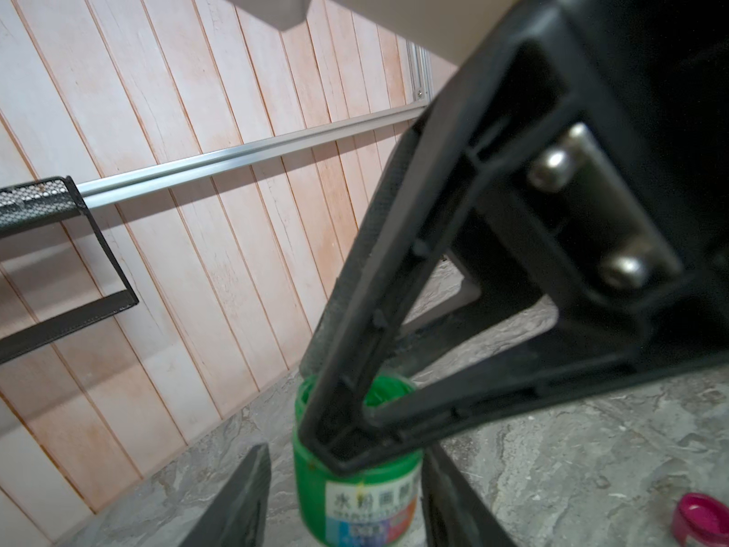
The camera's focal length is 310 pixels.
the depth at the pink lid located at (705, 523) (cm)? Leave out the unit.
24.4
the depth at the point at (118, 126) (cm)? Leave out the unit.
39.3
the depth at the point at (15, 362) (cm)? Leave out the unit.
34.2
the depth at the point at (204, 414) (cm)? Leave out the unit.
49.5
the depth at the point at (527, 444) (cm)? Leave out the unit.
35.1
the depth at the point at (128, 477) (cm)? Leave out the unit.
42.7
